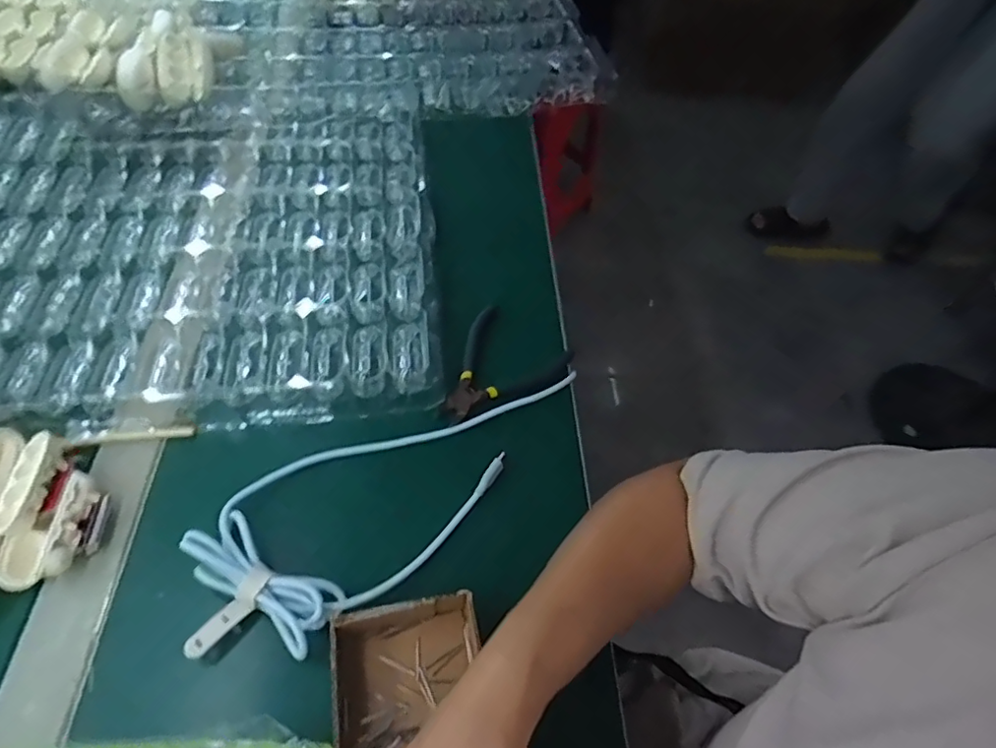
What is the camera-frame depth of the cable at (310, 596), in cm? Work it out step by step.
Edges: (197, 659), (537, 391)
Physical size across the line of sight ~ 29.2 cm
Size in the image = sqrt((537 - 197)**2 + (659 - 391)**2) = 433 px
Focal length ~ 560 px
Distance from the camera = focal length * physical size / size in the image = 560 * 29.2 / 433 = 37.8 cm
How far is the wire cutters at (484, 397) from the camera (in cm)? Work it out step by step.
Edges: (498, 312), (440, 408)
Physical size across the line of sight ~ 9.0 cm
Size in the image = sqrt((498 - 440)**2 + (408 - 312)**2) = 112 px
Distance from the camera = focal length * physical size / size in the image = 560 * 9.0 / 112 = 45.0 cm
